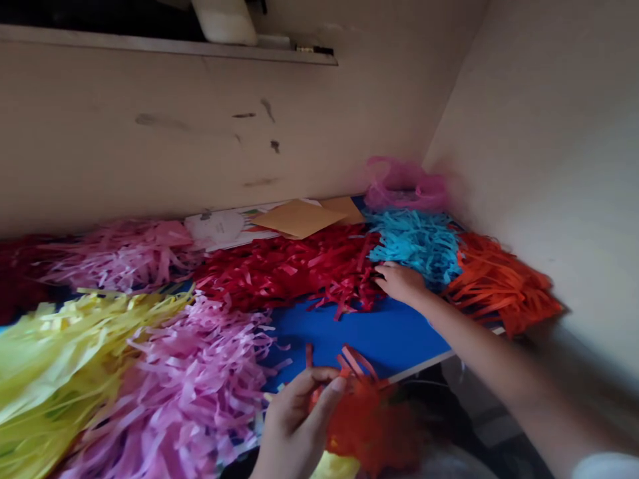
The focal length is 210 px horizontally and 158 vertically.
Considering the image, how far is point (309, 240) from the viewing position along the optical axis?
0.49m

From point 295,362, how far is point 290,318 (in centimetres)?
8.9

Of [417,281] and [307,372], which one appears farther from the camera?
[417,281]

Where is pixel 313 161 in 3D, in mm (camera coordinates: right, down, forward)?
(-11, -264, 554)

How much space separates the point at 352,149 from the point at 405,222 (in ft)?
0.95

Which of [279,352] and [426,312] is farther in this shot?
[279,352]

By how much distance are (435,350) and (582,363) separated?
1.060 feet

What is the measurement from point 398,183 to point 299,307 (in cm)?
50.0

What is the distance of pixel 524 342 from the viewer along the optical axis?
1.480 ft

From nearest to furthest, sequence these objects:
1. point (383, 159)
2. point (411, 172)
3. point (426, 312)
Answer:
point (426, 312) < point (383, 159) < point (411, 172)

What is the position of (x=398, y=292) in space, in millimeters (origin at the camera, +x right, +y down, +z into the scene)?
(145, 130, 362)

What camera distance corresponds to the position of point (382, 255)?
42.4cm

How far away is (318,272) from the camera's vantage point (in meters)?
0.43

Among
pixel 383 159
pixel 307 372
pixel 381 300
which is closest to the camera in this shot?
pixel 307 372

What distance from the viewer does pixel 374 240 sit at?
0.46m

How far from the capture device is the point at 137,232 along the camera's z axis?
56.6 centimetres

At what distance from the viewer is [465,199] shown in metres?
0.50

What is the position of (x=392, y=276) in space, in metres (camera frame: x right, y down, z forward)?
(0.136, 0.093, 0.374)

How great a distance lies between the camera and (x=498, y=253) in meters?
0.42

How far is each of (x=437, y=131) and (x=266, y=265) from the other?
0.62 meters

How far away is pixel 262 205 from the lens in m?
0.63

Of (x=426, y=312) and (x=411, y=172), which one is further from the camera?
(x=411, y=172)

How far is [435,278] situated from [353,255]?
7.32 inches
